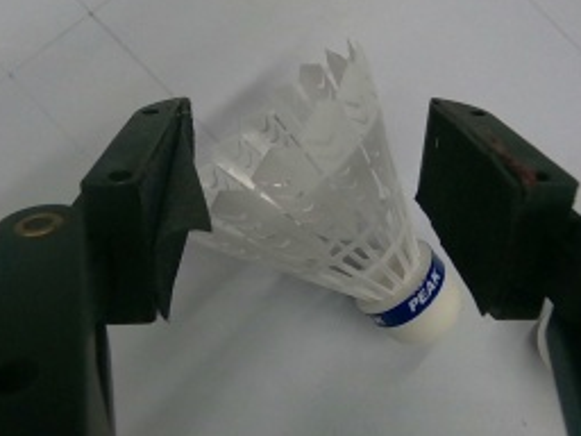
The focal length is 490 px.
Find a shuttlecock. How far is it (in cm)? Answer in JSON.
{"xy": [298, 178], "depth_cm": 9.7}
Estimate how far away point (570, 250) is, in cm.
7.6
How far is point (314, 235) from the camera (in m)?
0.104
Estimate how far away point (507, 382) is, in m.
0.149
